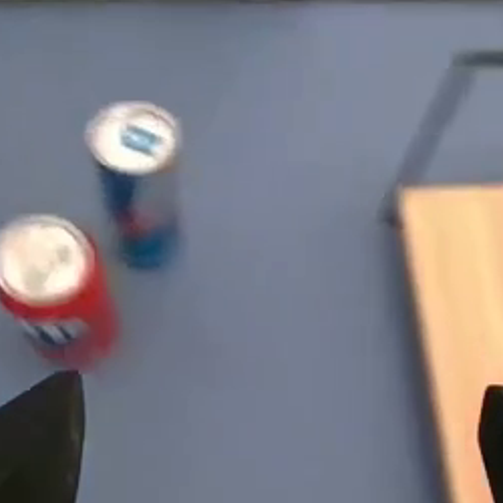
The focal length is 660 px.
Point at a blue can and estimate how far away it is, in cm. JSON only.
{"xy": [131, 133], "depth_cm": 41.1}
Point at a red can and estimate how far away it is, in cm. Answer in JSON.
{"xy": [47, 264], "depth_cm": 38.6}
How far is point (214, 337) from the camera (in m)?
0.523
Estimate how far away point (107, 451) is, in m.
0.482
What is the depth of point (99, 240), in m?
0.548
